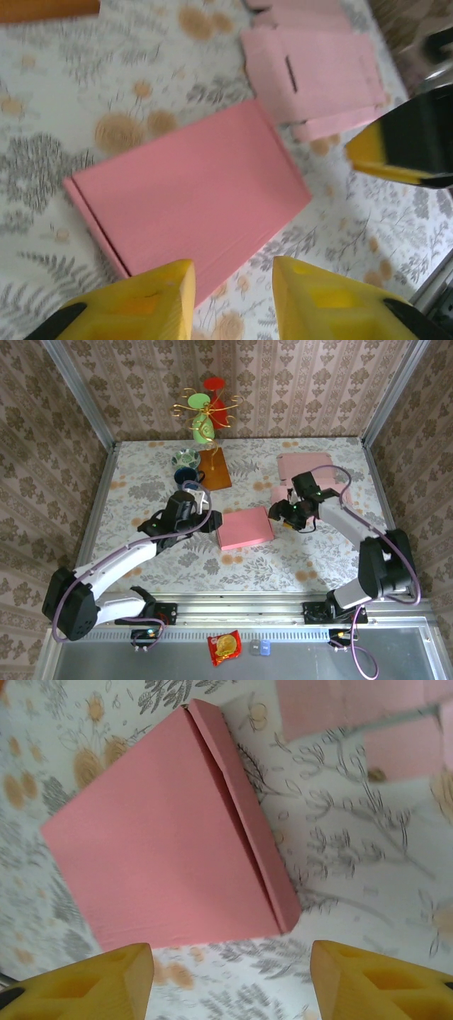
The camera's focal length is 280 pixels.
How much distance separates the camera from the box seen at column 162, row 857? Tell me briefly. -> The camera is 6.9 inches from the box seen at column 162, row 857.
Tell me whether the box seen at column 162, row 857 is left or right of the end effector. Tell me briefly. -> Easy: left.
